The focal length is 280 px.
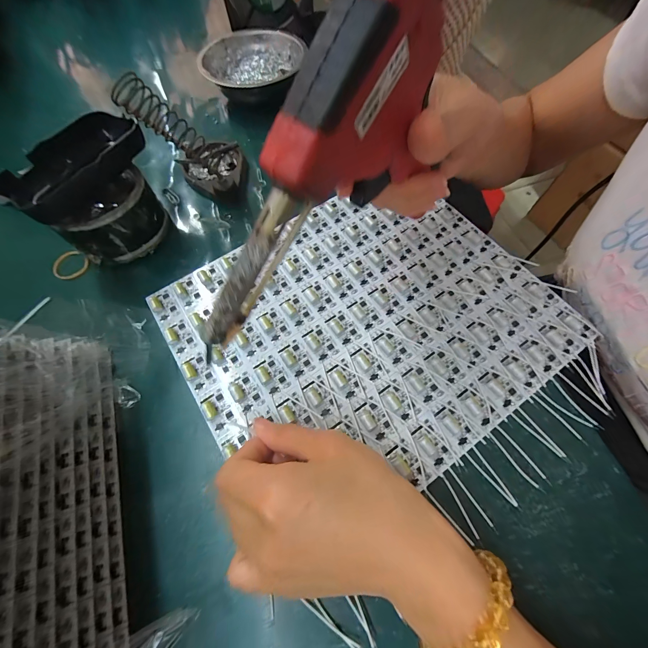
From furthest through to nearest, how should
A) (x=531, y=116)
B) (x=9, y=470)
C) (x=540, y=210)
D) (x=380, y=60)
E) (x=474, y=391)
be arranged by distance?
1. (x=540, y=210)
2. (x=531, y=116)
3. (x=474, y=391)
4. (x=9, y=470)
5. (x=380, y=60)

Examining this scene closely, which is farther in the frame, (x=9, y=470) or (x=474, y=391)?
(x=474, y=391)

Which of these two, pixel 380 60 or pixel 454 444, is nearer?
pixel 380 60

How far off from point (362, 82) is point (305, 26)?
47.9cm

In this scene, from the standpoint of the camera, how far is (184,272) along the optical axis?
0.921 feet

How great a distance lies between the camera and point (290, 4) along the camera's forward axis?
1.234 ft

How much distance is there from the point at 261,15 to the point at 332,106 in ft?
1.418

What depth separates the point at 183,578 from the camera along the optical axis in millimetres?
172

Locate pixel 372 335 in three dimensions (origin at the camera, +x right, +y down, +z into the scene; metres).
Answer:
(0.039, 0.009, 0.226)

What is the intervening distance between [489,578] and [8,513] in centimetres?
22.6

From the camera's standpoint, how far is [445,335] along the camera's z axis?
0.225 meters

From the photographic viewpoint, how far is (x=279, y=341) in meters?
0.226

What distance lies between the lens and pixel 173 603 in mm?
166

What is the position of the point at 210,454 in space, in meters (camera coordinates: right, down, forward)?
(-0.080, 0.092, 0.198)

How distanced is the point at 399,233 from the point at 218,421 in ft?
0.735

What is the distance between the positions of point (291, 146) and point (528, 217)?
1244 millimetres

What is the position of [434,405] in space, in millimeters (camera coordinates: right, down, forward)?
(81, 59, 205)

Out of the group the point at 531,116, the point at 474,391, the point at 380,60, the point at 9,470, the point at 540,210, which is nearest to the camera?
the point at 380,60

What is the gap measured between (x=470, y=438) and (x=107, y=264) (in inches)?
13.12

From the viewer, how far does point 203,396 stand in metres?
0.211

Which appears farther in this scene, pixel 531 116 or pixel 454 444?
pixel 531 116

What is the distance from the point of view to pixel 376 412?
0.669ft

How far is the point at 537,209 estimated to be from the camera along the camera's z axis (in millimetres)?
1017
